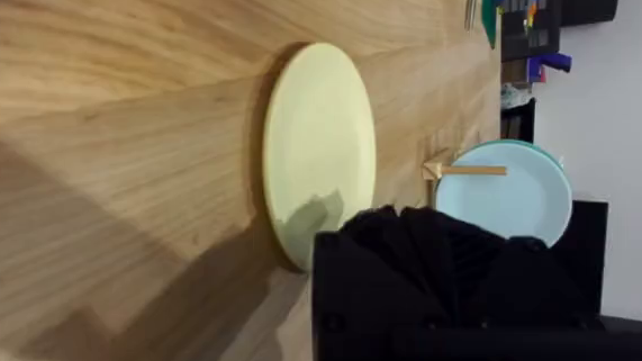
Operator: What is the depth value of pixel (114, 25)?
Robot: Approx. 0.109 m
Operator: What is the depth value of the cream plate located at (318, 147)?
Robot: Approx. 0.205 m
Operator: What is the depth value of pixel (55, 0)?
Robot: Approx. 0.096 m
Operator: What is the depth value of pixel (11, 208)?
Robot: Approx. 0.088 m
